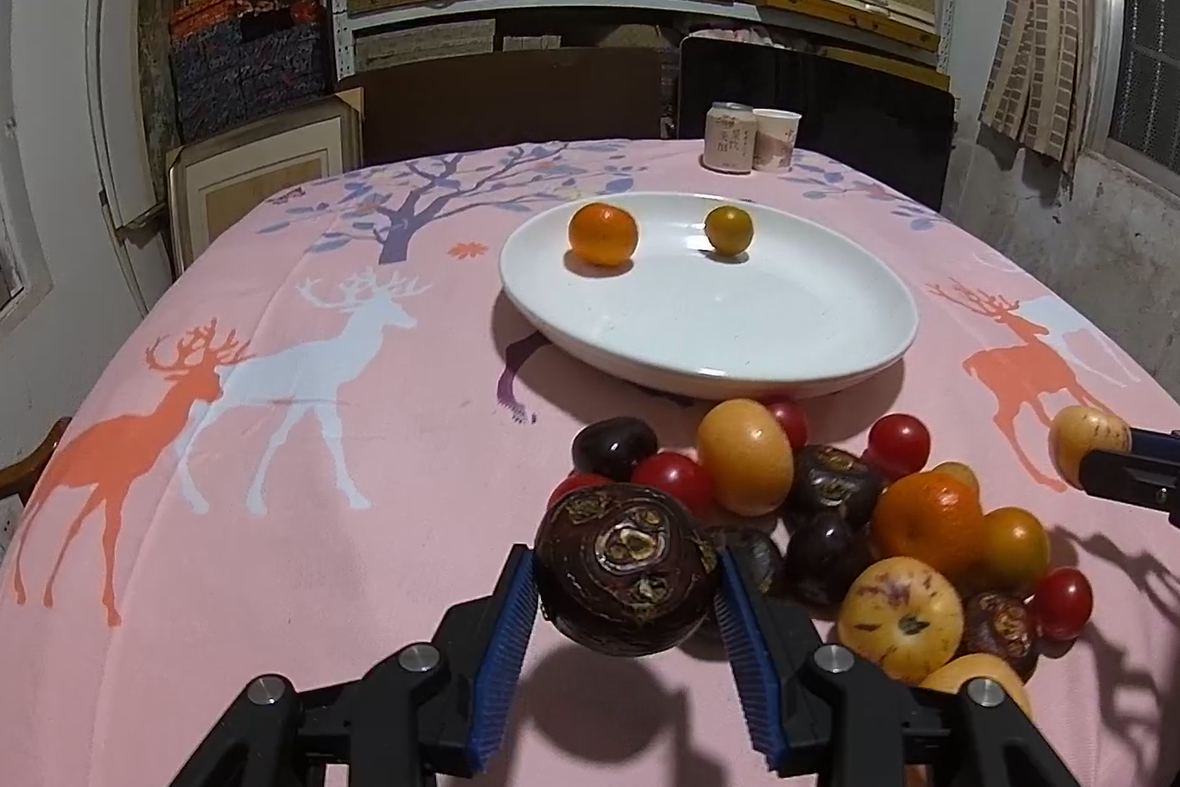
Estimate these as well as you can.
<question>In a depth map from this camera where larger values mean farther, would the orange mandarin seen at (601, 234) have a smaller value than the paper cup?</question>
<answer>yes</answer>
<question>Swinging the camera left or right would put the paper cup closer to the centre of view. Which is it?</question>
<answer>right</answer>
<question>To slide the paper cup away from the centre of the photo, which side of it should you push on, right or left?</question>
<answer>left</answer>
